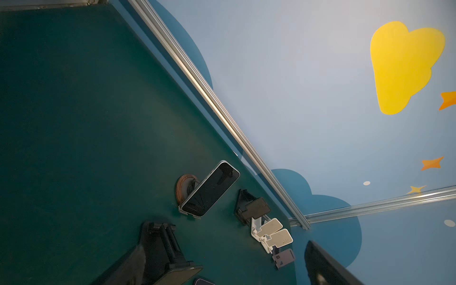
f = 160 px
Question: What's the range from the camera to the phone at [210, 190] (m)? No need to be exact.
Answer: 0.36 m

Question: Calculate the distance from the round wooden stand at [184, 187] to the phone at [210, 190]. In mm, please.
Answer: 70 mm

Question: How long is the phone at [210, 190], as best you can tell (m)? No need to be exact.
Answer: 0.15 m

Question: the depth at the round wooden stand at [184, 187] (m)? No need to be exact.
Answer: 0.38 m

